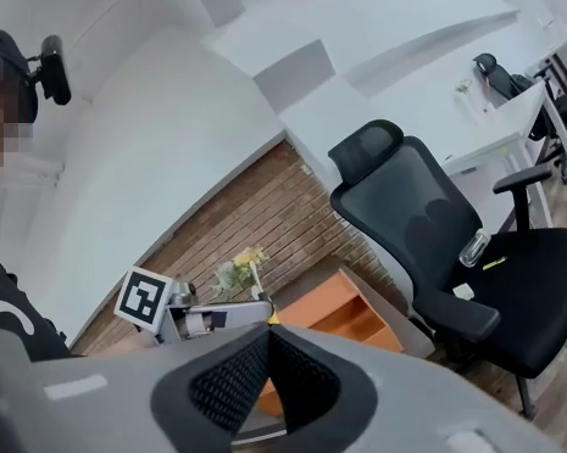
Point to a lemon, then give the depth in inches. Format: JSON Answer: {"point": null, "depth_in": null}
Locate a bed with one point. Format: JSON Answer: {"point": null}
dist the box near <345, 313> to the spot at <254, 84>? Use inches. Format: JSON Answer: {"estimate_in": 36.6}
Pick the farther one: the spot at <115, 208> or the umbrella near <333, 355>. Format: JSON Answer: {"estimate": null}
